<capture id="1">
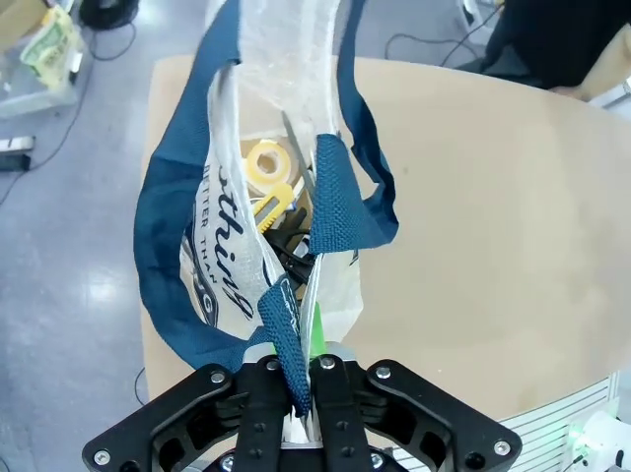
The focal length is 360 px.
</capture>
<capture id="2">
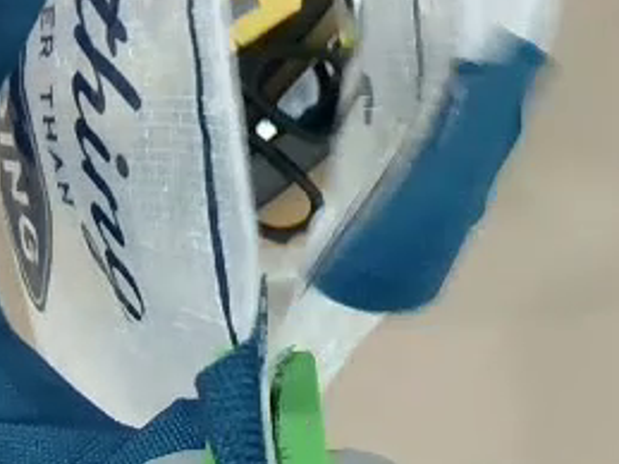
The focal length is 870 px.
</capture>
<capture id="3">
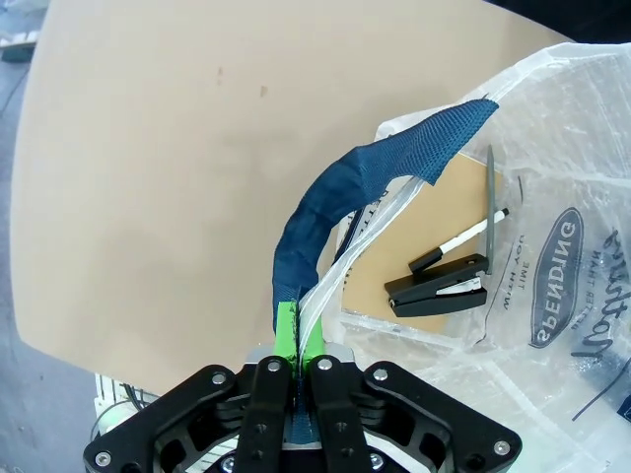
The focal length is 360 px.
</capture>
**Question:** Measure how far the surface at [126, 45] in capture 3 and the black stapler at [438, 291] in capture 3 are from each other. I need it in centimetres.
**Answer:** 49.5 centimeters.

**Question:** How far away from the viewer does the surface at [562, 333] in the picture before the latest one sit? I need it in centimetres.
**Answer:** 47.2 centimeters.

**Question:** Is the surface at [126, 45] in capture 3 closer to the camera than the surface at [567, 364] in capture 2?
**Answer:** Yep.

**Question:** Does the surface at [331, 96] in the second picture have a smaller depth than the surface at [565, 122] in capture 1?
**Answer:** Yep.

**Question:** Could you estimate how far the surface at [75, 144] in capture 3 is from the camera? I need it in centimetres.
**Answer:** 38.6 centimeters.

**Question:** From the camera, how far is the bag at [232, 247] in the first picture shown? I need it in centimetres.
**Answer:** 14.5 centimeters.

